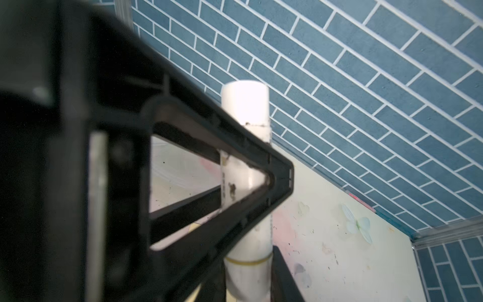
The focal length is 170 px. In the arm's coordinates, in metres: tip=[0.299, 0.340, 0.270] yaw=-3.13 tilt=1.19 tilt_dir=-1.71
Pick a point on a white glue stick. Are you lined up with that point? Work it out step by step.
White glue stick: pixel (244, 95)
Spot straight below the gripper: (243, 255)
Gap right in the picture ≈ -0.022 m
Gap up in the picture ≈ 0.046 m
Picture right, in the arm's axes = (cos(yaw), sin(yaw)) = (cos(-3.13), sin(-3.13)) = (-1.000, -0.012)
Picture up, in the arm's axes = (-sin(yaw), cos(yaw)) = (0.012, -1.000)
Move = gap right × picture right + gap up × picture up = -0.022 × (-1.000, -0.012) + 0.046 × (0.012, -1.000) = (0.023, -0.046) m
Goal = tip + move = (0.299, 0.340) + (0.023, -0.046) = (0.322, 0.294) m
Length of the move = √(0.023² + (-0.046)²) = 0.051 m
Lined up (within 0.02 m)? 0.051 ≥ 0.02, so no
